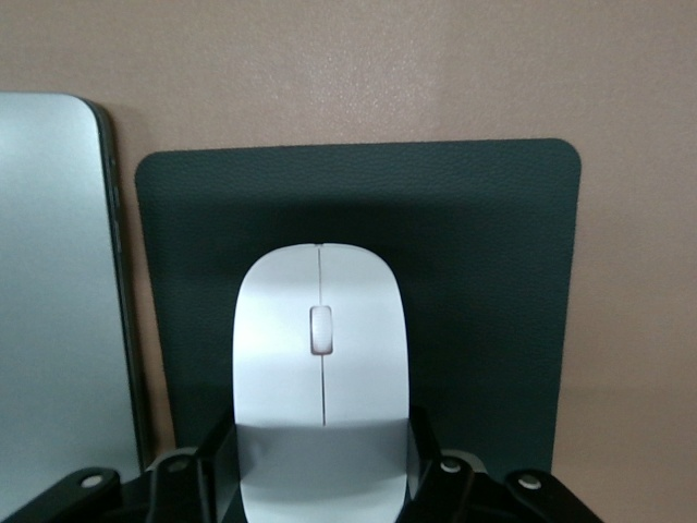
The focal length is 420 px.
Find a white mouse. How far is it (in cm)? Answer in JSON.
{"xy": [320, 365], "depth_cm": 13.3}
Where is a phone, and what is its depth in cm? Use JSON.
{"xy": [73, 408], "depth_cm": 16.6}
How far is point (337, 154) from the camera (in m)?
0.15
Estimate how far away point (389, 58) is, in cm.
14.5
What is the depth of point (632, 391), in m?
0.18
